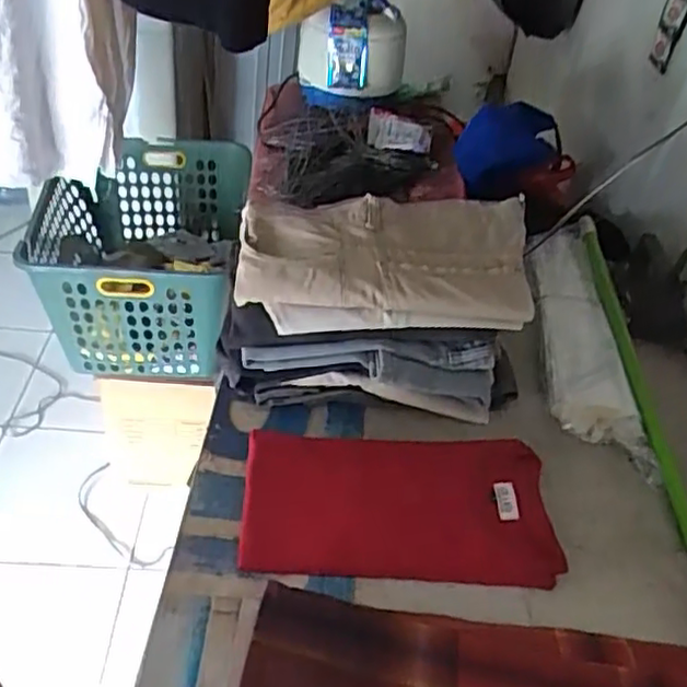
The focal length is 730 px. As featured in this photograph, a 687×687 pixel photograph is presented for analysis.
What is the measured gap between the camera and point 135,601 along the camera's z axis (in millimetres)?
1612

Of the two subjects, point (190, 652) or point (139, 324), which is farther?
point (139, 324)

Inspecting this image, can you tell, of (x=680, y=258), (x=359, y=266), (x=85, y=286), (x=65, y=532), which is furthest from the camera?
(x=65, y=532)

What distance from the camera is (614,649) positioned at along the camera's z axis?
27.10 inches

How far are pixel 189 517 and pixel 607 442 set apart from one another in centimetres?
51.4

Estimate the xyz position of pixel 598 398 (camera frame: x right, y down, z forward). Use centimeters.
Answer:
(32.0, 6.9, 91.1)

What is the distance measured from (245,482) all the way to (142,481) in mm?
1077

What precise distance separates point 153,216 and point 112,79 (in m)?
0.912

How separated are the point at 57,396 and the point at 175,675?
1.475m

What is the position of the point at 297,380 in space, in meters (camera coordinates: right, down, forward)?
(-0.056, 0.044, 0.874)

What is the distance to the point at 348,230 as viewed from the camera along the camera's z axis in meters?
0.846

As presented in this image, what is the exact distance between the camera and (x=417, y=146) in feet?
4.562

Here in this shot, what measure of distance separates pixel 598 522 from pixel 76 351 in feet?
3.513

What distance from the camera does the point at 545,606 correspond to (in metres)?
0.732

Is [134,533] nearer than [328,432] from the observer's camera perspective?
No

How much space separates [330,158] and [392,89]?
1.303ft

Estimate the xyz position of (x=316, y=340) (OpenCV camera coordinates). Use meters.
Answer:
(-0.031, -0.003, 0.834)

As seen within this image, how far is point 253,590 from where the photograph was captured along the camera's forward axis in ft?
2.271

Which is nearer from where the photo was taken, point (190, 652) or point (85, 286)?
point (190, 652)

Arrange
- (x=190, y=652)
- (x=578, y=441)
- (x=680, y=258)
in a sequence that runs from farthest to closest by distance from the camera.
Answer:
(x=680, y=258) → (x=578, y=441) → (x=190, y=652)

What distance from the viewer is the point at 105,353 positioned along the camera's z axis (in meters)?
1.458

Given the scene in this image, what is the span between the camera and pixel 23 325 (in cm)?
221.8

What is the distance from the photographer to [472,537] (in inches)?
29.94
